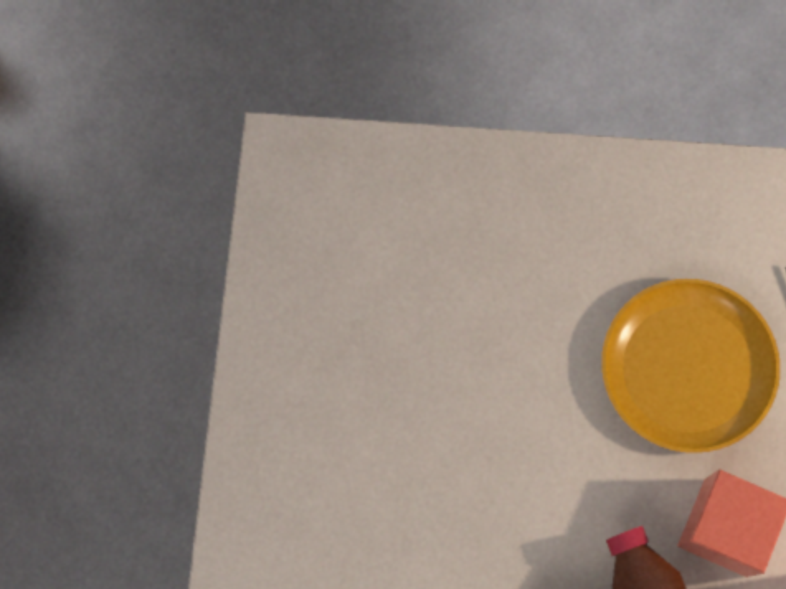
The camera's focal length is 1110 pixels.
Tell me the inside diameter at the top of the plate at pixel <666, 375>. 5 inches
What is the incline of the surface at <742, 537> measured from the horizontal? 0 deg
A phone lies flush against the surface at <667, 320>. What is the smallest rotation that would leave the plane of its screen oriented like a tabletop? 0 deg
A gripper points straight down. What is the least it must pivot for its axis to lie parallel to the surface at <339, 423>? 90 deg
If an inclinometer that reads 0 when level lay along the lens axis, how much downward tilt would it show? 72 deg
